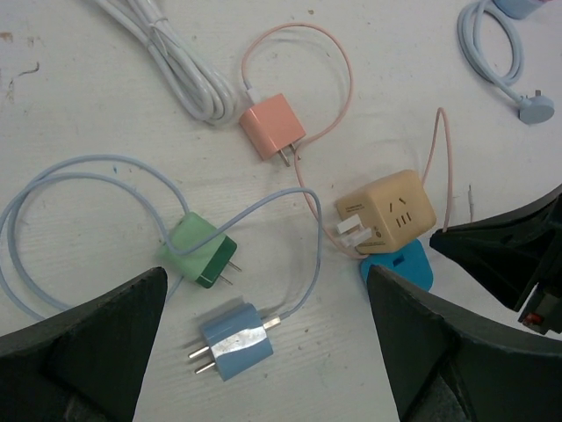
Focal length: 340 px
- Hey, can you tell whether the green charger seen at 204,265 is left or right of the gripper in this picture?
(A) left (B) right
- (A)
- Imagine someone sliding the green charger seen at 204,265 over to the blue charger seen at 408,261. Right or left, in the image?
(A) left (B) right
- (B)
